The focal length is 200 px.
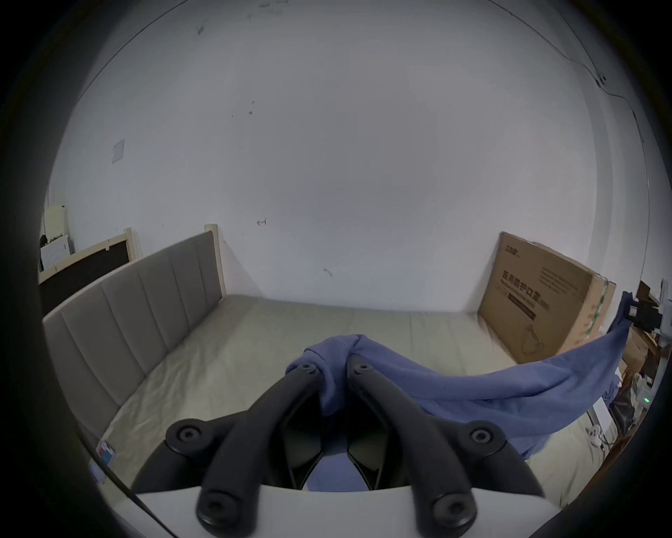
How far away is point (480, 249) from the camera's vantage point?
2.866 feet

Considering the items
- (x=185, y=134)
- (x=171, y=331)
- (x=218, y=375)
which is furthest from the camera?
(x=185, y=134)

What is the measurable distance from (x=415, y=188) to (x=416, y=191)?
0.014m

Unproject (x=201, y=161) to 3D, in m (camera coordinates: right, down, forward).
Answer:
(-0.694, -0.558, 0.767)

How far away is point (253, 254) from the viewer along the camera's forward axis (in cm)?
94.4

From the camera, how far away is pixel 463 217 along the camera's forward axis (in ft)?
2.703

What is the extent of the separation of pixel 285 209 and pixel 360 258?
41.8 cm

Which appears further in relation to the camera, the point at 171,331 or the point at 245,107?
the point at 245,107

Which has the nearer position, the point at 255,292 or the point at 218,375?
the point at 218,375

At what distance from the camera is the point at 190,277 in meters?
0.702

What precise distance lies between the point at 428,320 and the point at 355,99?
1.098 meters

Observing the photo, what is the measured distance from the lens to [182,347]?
581 mm

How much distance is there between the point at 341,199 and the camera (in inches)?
32.77

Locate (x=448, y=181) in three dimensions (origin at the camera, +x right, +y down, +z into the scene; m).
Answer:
(0.519, -0.408, 0.767)

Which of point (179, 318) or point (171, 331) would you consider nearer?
point (171, 331)

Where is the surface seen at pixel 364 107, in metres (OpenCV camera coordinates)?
(0.120, -0.705, 0.670)

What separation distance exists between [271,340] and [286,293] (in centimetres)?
33.9

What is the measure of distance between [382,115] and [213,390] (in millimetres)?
1212

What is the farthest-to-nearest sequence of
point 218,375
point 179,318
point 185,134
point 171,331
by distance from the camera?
point 185,134 > point 179,318 > point 171,331 > point 218,375

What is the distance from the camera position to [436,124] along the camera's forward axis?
67.0cm

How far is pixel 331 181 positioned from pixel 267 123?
42.2cm

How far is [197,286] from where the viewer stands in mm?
750

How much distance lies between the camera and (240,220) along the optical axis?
0.884 meters
